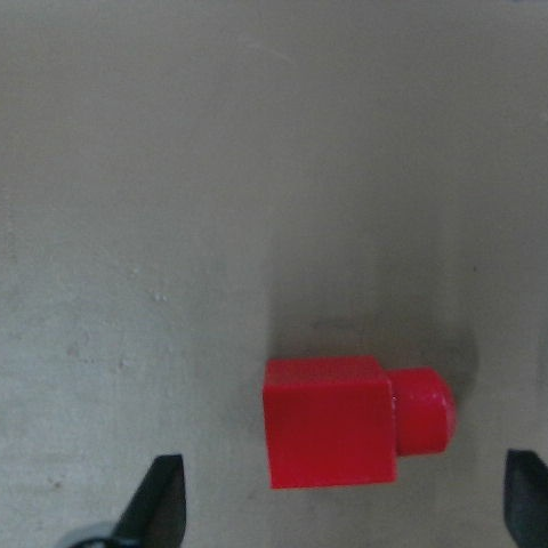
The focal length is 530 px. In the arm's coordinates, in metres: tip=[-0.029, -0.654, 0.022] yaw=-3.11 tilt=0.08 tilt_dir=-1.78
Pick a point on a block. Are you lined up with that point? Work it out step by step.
Block: at (337, 424)
Spot straight below the gripper: (342, 466)
Offset right in the picture ≈ -0.002 m
Offset up in the picture ≈ 0.016 m
Picture right, in the arm's axes = (cos(yaw), sin(yaw)) = (cos(-3.11), sin(-3.11)) = (-1.000, -0.032)
Picture up, in the arm's axes = (-sin(yaw), cos(yaw)) = (0.032, -1.000)
Move = offset right × picture right + offset up × picture up = -0.002 × (-1.000, -0.032) + 0.016 × (0.032, -1.000) = (0.003, -0.016) m
Goal = tip + move = (-0.029, -0.654) + (0.003, -0.016) = (-0.026, -0.670) m
Distance to move = √(0.003² + (-0.016)²) = 0.016 m
Lined up (within 0.02 m)? 0.016 < 0.02, so yes
